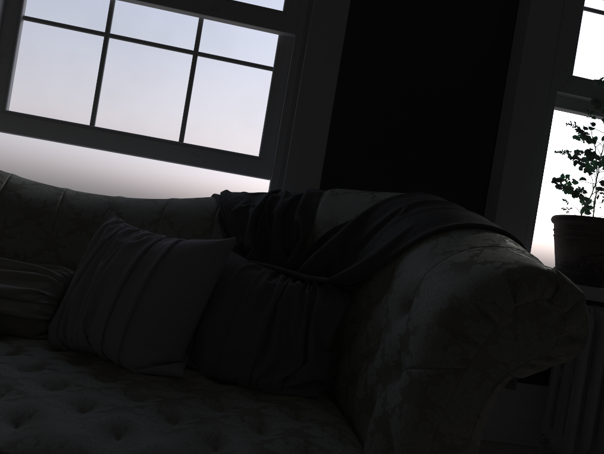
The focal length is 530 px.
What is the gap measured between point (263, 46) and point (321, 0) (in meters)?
0.36

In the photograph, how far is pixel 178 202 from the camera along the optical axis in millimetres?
2103

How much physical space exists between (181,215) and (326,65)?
1.12m

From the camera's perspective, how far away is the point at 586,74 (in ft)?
9.36

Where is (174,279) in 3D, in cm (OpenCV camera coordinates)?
(-39, 16, 160)

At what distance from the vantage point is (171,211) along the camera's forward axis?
204 cm

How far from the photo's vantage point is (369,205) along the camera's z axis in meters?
1.82

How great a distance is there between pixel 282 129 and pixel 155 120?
24.9 inches

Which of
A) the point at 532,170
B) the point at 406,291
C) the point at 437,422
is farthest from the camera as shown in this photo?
the point at 532,170

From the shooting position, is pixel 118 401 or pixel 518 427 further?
pixel 518 427

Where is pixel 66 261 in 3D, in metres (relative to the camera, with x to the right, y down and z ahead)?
(-0.85, 0.12, 1.90)

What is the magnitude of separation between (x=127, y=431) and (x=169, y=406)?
6.5 inches

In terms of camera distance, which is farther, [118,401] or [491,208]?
[491,208]

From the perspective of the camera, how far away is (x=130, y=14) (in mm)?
2594

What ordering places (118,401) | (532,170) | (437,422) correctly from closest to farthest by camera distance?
(437,422)
(118,401)
(532,170)

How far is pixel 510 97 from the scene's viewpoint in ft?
9.15

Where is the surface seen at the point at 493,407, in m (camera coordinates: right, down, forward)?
(1.04, 0.98, 2.85)

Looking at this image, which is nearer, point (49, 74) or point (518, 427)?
point (49, 74)

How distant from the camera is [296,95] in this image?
104 inches

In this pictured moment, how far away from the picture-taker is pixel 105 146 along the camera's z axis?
255 cm

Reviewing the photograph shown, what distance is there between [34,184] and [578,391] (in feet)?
8.52

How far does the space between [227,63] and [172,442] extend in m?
2.00

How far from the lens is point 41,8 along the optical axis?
8.34 ft
